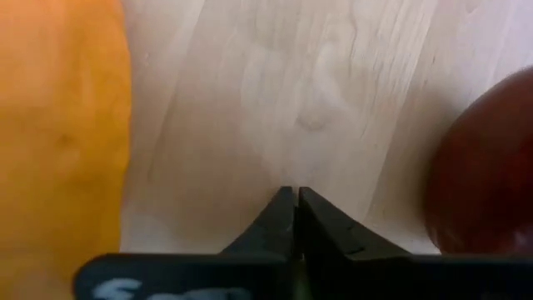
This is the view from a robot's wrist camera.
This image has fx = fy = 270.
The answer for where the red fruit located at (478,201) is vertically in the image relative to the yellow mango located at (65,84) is down.
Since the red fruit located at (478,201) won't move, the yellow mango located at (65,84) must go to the right in the image to meet it.
